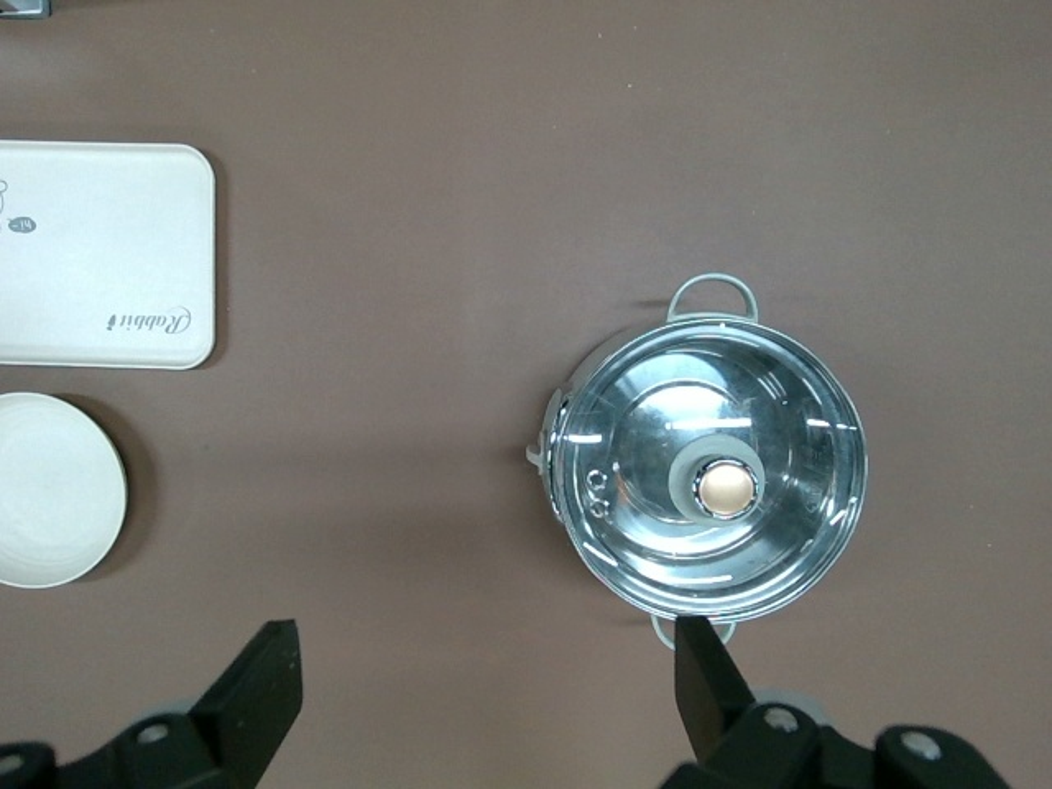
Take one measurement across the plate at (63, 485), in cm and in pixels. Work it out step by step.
Actual size ≈ 18.6 cm
Edges: (63, 401), (63, 582)
Size in the image = 582 − 401 = 181 px
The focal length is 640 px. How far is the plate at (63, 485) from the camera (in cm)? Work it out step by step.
Depth = focal length × actual size ÷ size in the image = 640 × 18.6 ÷ 181 = 65.8 cm
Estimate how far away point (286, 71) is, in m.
0.617
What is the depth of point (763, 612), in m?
0.501
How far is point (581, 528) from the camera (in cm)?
51.9
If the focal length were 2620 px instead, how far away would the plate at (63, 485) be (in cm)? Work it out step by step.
Depth = focal length × actual size ÷ size in the image = 2620 × 18.6 ÷ 181 = 269.2 cm
